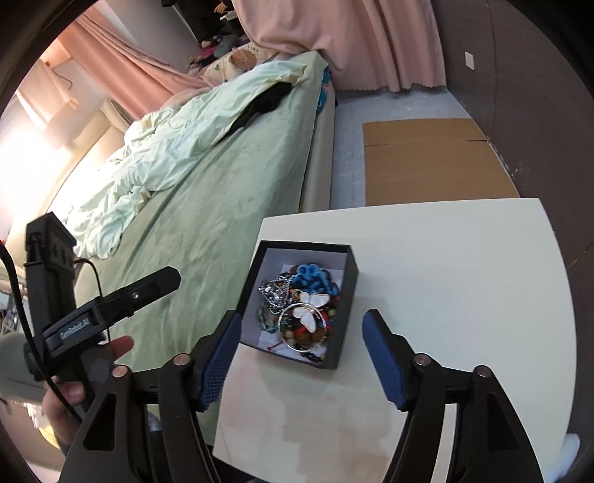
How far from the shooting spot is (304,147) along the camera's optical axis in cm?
57.7

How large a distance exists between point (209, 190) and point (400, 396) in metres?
0.527

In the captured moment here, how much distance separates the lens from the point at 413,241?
0.808 ft

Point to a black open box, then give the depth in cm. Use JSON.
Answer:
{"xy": [349, 282], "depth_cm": 22.2}

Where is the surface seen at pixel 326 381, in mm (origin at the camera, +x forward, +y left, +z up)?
(210, -28, -129)

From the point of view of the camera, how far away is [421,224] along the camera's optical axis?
0.252m

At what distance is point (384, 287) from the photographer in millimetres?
237

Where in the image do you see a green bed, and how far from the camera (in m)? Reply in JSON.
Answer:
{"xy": [208, 208], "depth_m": 0.447}

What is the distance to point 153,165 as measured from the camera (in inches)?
24.03

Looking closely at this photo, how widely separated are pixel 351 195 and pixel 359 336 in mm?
767

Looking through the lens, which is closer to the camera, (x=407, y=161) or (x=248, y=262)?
(x=248, y=262)

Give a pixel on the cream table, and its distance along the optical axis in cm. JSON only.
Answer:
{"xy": [464, 282], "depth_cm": 19.9}

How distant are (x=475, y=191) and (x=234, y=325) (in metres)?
0.957

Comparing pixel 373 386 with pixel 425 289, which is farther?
pixel 425 289

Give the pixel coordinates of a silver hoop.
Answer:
(305, 331)

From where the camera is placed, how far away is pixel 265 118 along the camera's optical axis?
0.590 metres

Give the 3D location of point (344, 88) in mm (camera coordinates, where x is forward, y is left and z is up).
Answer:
(1221, -303, 1130)

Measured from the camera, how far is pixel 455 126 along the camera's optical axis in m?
0.856

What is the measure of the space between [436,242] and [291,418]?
0.257 metres

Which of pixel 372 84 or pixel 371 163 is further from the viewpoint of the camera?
pixel 372 84

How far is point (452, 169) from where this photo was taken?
0.758 meters
